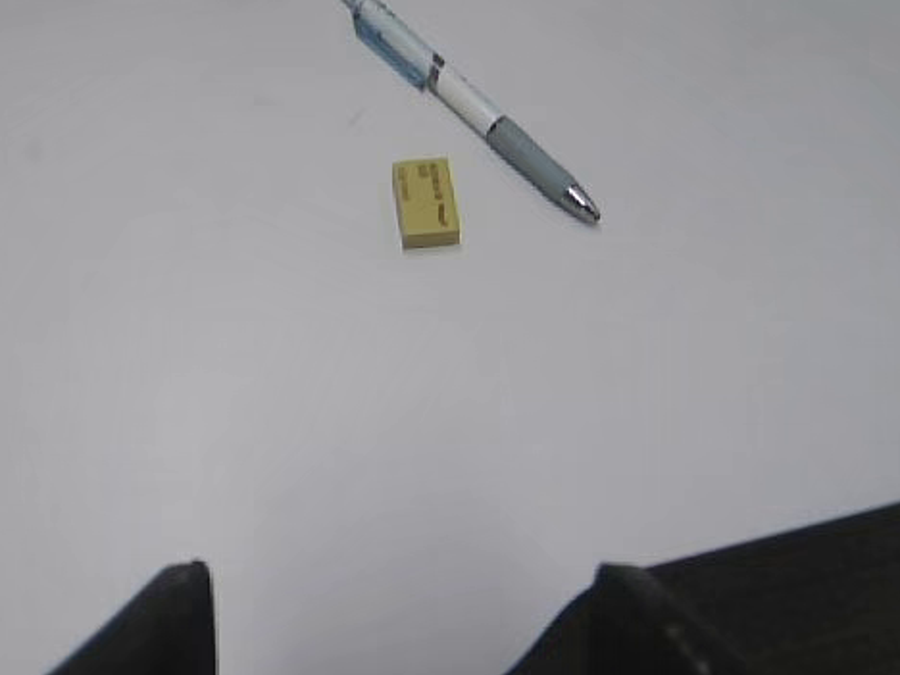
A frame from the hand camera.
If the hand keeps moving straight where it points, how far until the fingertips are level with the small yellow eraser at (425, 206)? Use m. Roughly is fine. About 0.25 m along the axis.
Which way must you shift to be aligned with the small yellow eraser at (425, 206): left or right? Right!
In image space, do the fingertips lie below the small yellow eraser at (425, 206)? Yes.
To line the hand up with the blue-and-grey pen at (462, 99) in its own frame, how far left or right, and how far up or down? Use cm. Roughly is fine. The gripper should go 3 cm right and 4 cm up.
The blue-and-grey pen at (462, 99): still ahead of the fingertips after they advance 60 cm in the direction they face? No.
